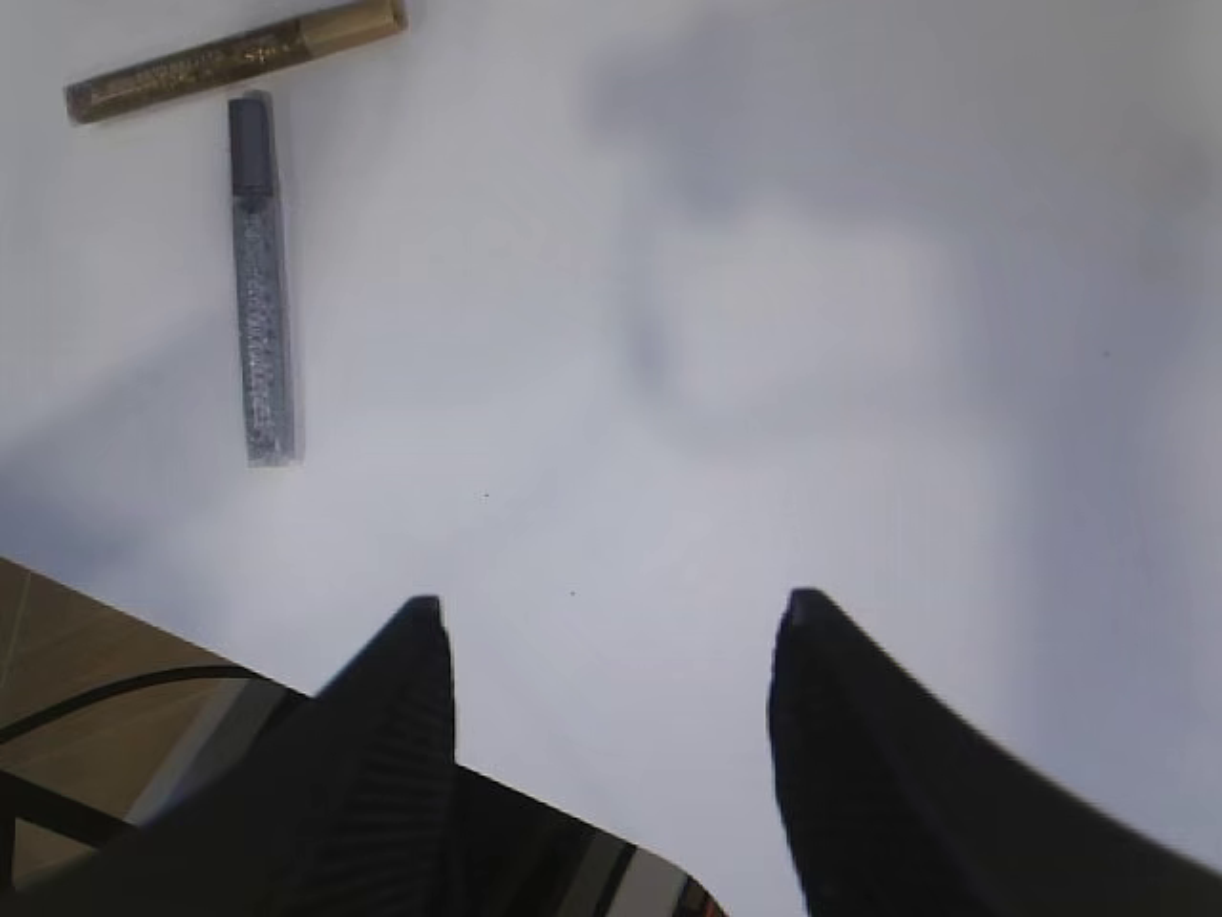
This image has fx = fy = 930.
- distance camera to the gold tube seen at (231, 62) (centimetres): 32.9
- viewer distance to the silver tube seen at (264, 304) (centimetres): 34.0
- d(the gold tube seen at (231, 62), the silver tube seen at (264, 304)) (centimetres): 8.4
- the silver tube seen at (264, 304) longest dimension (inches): 5.2
